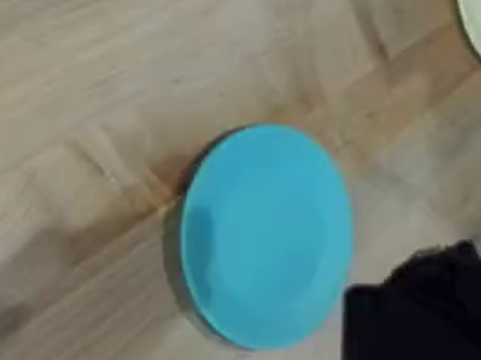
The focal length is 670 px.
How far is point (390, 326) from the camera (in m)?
0.151
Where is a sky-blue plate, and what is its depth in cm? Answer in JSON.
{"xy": [266, 240], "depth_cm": 34.4}
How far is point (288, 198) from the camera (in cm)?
35.5
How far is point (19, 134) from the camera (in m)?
0.259
